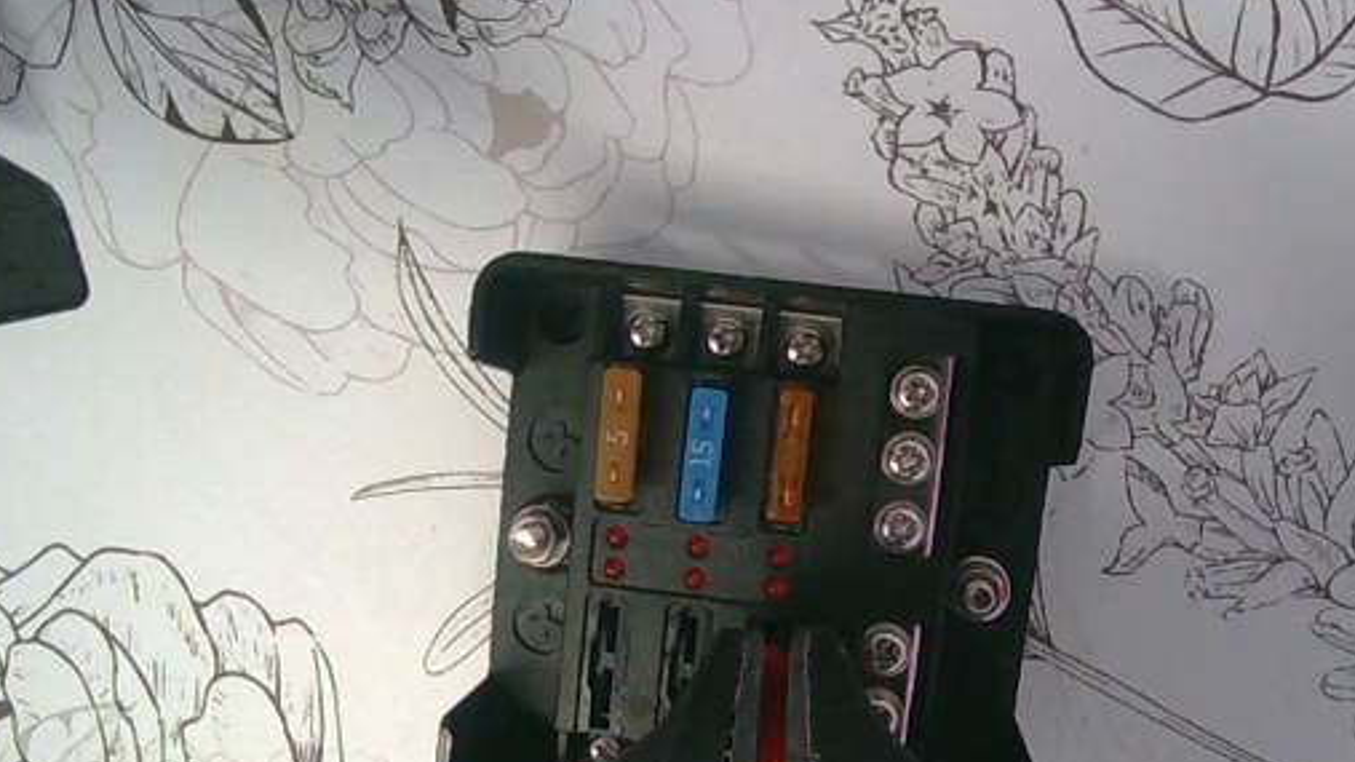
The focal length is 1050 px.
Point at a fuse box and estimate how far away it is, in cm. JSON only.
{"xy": [779, 458], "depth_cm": 15.2}
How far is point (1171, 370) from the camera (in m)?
0.176
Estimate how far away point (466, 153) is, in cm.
18.0
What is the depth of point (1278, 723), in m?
0.181
